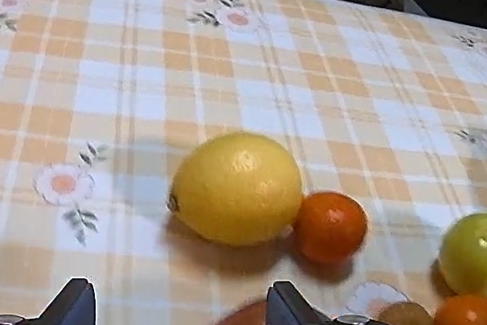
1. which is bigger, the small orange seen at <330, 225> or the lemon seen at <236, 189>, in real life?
the lemon
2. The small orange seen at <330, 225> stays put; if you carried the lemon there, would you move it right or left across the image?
right
